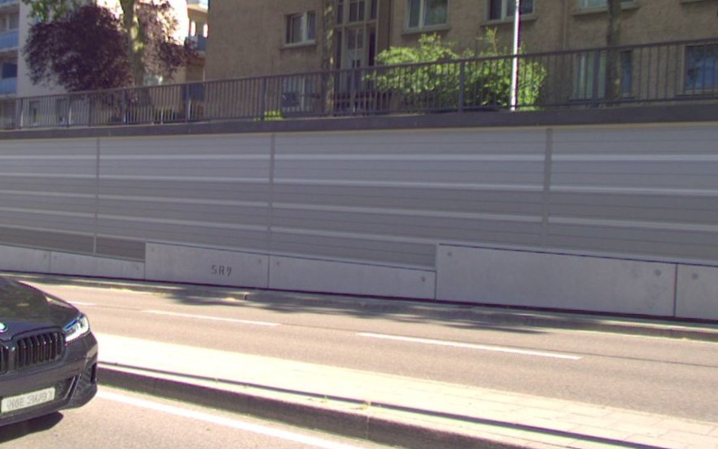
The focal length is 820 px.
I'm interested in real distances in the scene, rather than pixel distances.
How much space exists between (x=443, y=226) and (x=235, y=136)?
5.46 meters

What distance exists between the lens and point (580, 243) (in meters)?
13.9

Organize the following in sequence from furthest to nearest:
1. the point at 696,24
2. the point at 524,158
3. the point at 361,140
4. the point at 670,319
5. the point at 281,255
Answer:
the point at 696,24, the point at 281,255, the point at 361,140, the point at 524,158, the point at 670,319

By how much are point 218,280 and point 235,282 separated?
55cm

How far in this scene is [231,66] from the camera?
1460 inches

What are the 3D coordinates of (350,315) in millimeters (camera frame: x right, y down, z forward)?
(-194, 1585, 14846)

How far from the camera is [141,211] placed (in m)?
19.7

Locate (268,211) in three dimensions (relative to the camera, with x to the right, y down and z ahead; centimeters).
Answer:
(-197, -27, 1747)

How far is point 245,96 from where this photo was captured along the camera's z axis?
3654 centimetres

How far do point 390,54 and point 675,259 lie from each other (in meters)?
20.6

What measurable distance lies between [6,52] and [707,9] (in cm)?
3952

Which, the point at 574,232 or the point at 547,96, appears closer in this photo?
the point at 574,232

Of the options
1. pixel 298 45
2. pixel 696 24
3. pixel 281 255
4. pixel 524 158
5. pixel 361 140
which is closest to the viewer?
pixel 524 158

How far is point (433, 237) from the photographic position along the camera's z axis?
15.3 meters

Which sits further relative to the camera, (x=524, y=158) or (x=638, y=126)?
(x=524, y=158)

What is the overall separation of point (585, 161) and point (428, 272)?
344 centimetres

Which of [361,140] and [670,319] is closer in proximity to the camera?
[670,319]

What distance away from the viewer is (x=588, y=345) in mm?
11205

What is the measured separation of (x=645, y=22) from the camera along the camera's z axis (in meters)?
27.0

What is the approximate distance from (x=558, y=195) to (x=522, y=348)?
425cm

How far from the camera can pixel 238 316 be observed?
45.4 ft

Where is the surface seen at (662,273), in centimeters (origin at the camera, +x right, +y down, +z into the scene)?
(451, 71, 1309)

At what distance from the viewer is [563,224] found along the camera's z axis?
13997 mm
